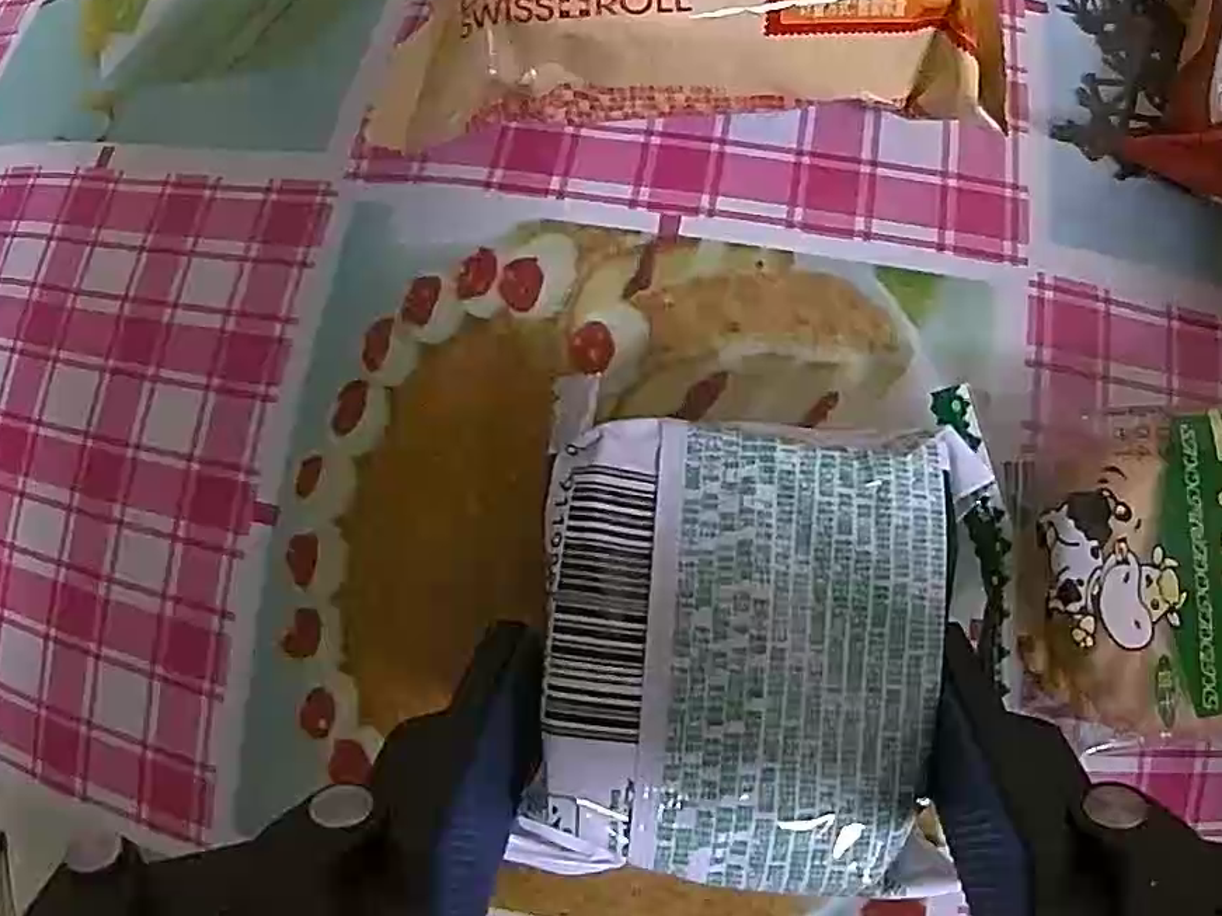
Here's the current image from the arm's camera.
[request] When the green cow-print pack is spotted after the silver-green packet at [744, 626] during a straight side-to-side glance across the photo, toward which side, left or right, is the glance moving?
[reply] Right
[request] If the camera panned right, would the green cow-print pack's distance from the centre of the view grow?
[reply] No
